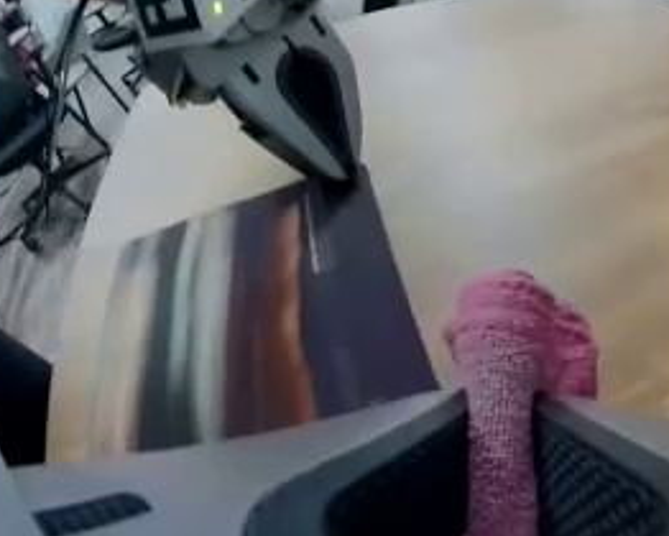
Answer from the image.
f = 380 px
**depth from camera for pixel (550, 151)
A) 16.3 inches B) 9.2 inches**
B) 9.2 inches

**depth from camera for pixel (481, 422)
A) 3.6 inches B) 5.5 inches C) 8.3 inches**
A) 3.6 inches

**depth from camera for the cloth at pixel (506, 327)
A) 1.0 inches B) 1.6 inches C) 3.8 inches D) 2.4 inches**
C) 3.8 inches

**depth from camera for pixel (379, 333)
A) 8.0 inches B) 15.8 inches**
A) 8.0 inches

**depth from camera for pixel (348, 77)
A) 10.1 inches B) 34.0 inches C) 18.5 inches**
A) 10.1 inches

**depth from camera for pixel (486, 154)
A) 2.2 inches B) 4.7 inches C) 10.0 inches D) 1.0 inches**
C) 10.0 inches

